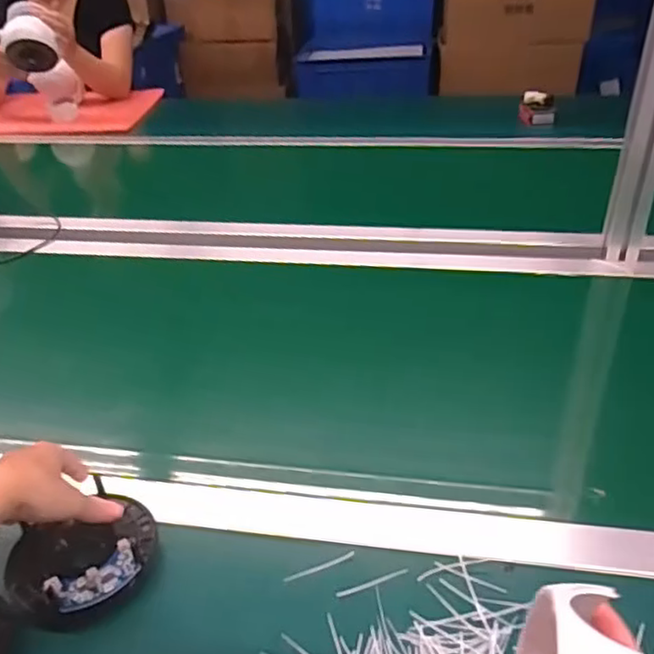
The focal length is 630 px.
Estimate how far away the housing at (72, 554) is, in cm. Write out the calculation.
Edge pixels: (14, 606), (149, 509)
True size ≈ 11.9 cm
Apparent size = √((149 - 14)² + (606 - 509)²) = 166 px
Depth = focal length · true size / apparent size = 630 · 11.9 / 166 = 45.2 cm
